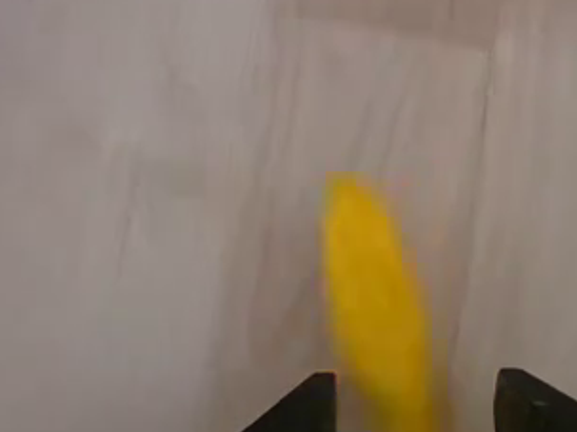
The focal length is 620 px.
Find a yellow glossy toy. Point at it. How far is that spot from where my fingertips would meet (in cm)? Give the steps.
Where the fingertips would meet: at (403, 399), depth ≈ 11.0 cm
Yellow glossy toy: at (376, 307), depth ≈ 11.8 cm
Forward = object depth − fingertip depth = 11.8 − 11.0 = 0.8 cm
Right of the fingertips ≈ -0.4 cm
Down from the fingertips ≈ -1.6 cm
Total distance = √(forward² + right² + down²) = √(0.8² + (-0.4)² + (-1.6)²) = 1.8 cm
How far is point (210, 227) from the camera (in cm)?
11.7
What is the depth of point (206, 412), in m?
0.114
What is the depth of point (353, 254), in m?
0.119
